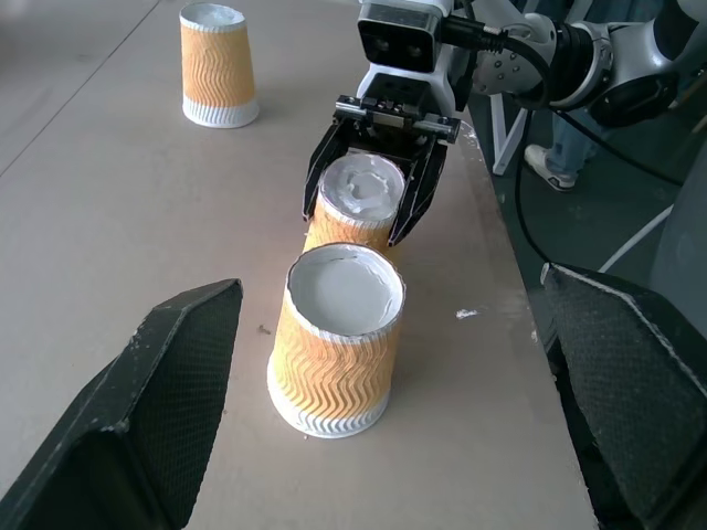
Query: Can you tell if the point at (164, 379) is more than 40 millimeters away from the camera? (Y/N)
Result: Y
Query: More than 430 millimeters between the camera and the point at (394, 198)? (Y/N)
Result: N
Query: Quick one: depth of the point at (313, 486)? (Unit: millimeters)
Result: That's 213 millimeters.
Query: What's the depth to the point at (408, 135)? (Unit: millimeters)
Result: Estimated at 265 millimeters.
